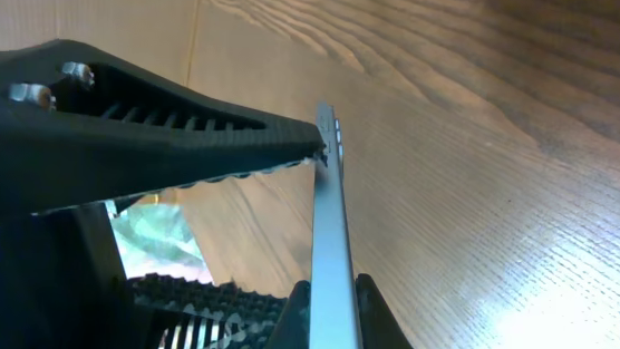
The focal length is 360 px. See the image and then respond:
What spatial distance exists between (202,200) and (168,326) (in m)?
0.585

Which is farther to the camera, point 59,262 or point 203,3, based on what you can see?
point 203,3

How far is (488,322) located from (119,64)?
243mm

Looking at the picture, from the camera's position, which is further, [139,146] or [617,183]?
[617,183]

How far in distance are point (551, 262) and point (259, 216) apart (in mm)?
366

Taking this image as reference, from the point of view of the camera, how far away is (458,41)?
238 mm

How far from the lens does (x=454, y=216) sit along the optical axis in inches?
9.64

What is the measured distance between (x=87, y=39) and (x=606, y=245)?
2.470ft

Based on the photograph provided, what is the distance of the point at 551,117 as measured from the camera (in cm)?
19.3

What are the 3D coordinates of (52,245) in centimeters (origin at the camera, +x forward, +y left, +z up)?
(10.9, 7.6, -2.1)

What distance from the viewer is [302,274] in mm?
410

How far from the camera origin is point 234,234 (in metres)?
0.574

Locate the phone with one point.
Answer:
(327,233)

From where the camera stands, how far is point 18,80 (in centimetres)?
7.6

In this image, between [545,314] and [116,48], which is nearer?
[545,314]

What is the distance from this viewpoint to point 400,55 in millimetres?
281

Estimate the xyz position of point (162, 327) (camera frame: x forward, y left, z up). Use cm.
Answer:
(13.6, 5.5, -5.7)

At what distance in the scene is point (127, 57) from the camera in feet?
2.224
